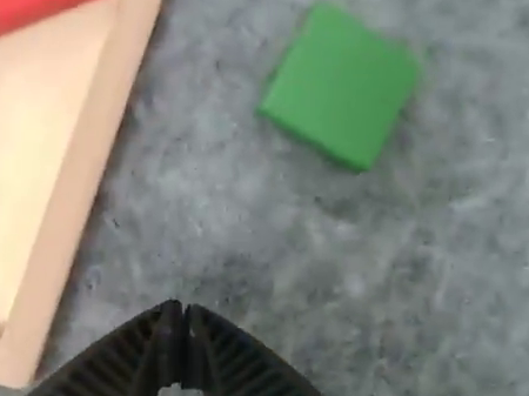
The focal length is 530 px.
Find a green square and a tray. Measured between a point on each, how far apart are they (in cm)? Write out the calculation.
Green square: pixel (339, 84), depth ≈ 14.8 cm
Tray: pixel (86, 176), depth ≈ 13.7 cm
Gap across the image ≈ 7.3 cm
Depth gap = 14.8 - 13.7 = 1.1 cm
Total distance = sqrt(gap across the image^2 + depth gap^2) = sqrt(7.3^2 + 1.1^2) = 7.4 cm
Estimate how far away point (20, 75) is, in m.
0.14
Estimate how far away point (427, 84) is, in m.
0.16
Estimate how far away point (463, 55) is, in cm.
16.7
